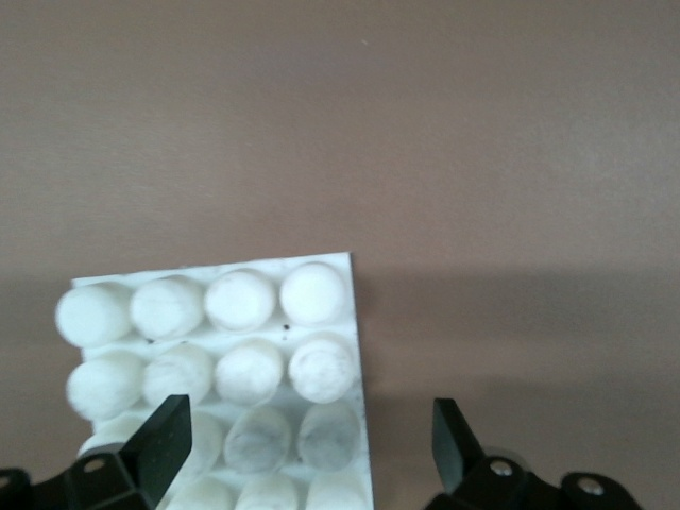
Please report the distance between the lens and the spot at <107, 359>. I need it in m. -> 0.178 m
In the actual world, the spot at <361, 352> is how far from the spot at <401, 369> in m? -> 0.020 m
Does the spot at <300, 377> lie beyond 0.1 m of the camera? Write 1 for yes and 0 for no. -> 1
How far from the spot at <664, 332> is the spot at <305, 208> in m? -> 0.172 m
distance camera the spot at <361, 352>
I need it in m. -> 0.191 m
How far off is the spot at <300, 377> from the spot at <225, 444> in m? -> 0.044 m
